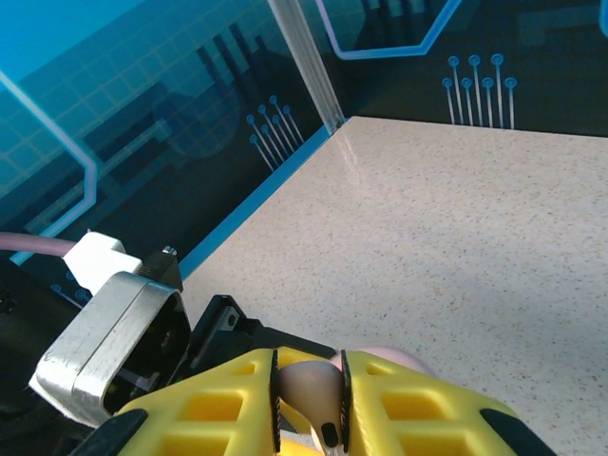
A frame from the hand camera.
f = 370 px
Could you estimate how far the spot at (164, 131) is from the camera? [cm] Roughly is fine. about 71 cm
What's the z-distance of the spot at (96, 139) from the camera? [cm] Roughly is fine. about 64 cm
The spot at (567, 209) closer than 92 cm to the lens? yes
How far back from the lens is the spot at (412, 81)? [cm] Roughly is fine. about 72 cm
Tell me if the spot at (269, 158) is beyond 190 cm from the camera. no
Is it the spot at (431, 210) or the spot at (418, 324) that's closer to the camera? the spot at (418, 324)
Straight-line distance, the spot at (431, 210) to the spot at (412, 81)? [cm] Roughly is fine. about 29 cm
